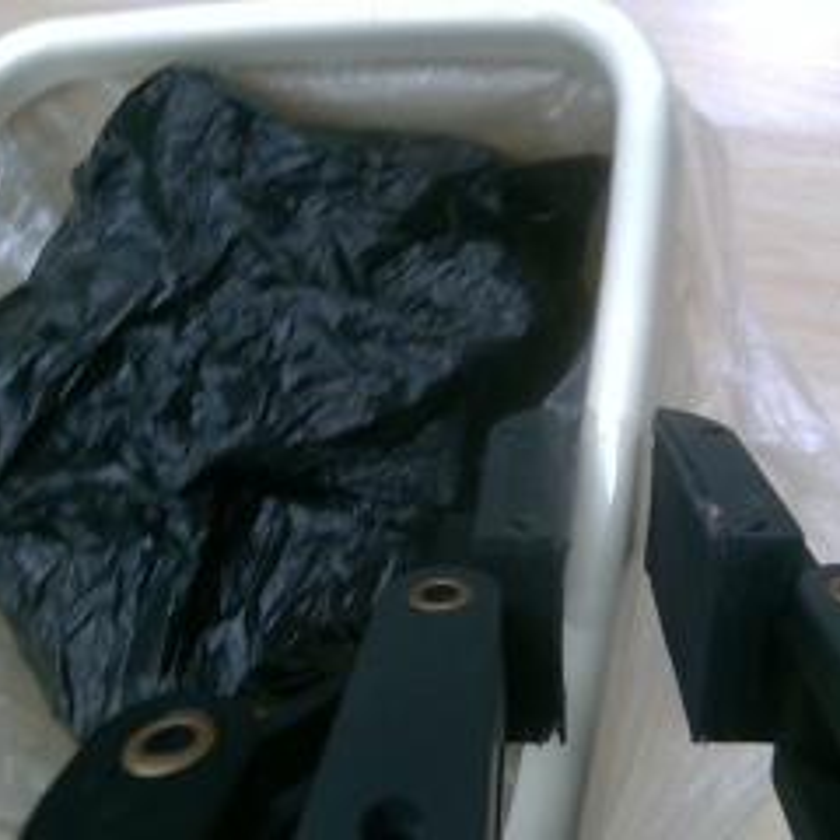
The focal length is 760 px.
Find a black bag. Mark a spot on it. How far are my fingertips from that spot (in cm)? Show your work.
Where the fingertips would meet: at (594, 465), depth ~ 11.2 cm
Black bag: at (250, 334), depth ~ 12.4 cm
Forward = object depth - fingertip depth = 12.4 - 11.2 = 1.2 cm
Right of the fingertips ~ -5.5 cm
Down from the fingertips ~ -2.1 cm
Distance = sqrt(forward**2 + right**2 + down**2) = sqrt(1.2**2 + (-5.5)**2 + (-2.1)**2) = 6.0 cm
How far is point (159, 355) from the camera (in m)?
0.121
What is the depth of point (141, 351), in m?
0.121
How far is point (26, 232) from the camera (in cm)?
16.7
